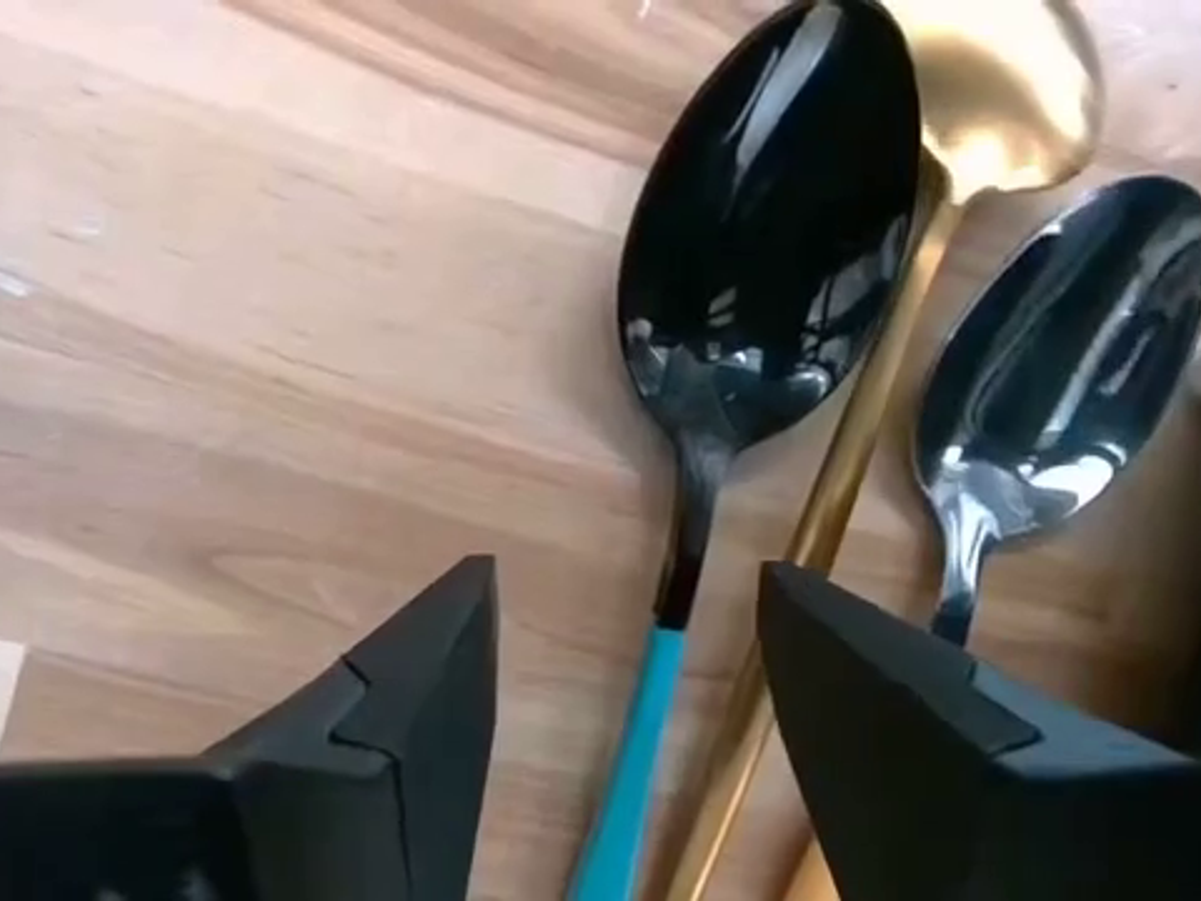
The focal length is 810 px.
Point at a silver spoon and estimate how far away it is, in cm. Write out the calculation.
Position in the image: (1059, 326)
Edge pixels: (961, 321), (1126, 464)
Size in pixels = sqrt((1126 - 961)^2 + (464 - 321)^2) = 218 px
Physical size ≈ 3.7 cm
Depth = focal length * physical size / size in pixels = 810 * 3.7 / 218 = 13.7 cm
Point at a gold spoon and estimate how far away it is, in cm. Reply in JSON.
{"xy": [984, 141], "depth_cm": 12.9}
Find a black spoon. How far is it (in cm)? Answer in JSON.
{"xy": [771, 226], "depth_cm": 11.4}
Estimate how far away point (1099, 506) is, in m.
0.144
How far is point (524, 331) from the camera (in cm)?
13.1
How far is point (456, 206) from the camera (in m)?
0.130
